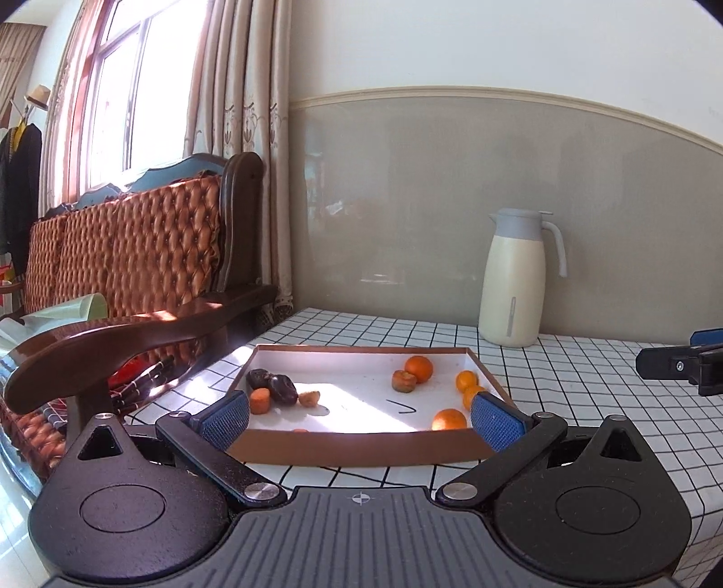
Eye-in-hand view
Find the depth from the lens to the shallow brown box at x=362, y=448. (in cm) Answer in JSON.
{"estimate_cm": 31.0}
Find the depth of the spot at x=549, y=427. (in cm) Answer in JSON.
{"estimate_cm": 8.3}
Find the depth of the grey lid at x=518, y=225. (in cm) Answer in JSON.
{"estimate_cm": 57.4}
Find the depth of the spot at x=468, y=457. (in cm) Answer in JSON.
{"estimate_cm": 32.2}
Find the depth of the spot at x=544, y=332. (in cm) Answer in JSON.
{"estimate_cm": 72.1}
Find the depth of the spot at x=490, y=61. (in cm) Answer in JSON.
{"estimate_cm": 60.3}
